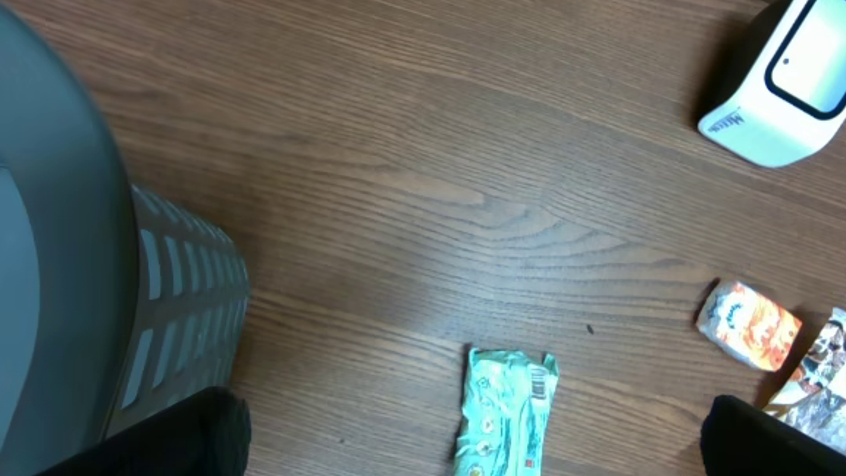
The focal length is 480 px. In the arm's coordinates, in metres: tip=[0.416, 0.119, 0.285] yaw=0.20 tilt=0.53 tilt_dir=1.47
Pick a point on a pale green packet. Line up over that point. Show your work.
Pale green packet: pixel (508, 381)
Spot straight below the gripper: (407, 308)
Error right in the picture ≈ 0.077 m
Error up in the picture ≈ -0.054 m
Picture right, in the arm's axes = (cos(yaw), sin(yaw)) = (cos(0.20), sin(0.20)) = (0.980, 0.199)
Picture up, in the arm's axes = (-sin(yaw), cos(yaw)) = (-0.199, 0.980)
Move = error right × picture right + error up × picture up = 0.077 × (0.980, 0.199) + (-0.054) × (-0.199, 0.980) = (0.086, -0.038) m
Target = tip + move = (0.416, 0.119) + (0.086, -0.038) = (0.502, 0.081) m
Length of the move = √(0.086² + (-0.038)²) = 0.094 m
Already lined up (within 0.02 m)? 0.094 ≥ 0.02, so no
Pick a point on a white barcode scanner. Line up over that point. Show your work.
White barcode scanner: pixel (818, 41)
Spot straight below the gripper: (407, 308)
Error right in the picture ≈ 0.303 m
Error up in the picture ≈ 0.205 m
Picture right, in the arm's axes = (cos(yaw), sin(yaw)) = (cos(0.20), sin(0.20)) = (0.980, 0.199)
Picture up, in the arm's axes = (-sin(yaw), cos(yaw)) = (-0.199, 0.980)
Move = error right × picture right + error up × picture up = 0.303 × (0.980, 0.199) + 0.205 × (-0.199, 0.980) = (0.256, 0.261) m
Target = tip + move = (0.416, 0.119) + (0.256, 0.261) = (0.672, 0.380) m
Length of the move = √(0.256² + 0.261²) = 0.366 m
Already lined up (within 0.02 m)? 0.366 ≥ 0.02, so no
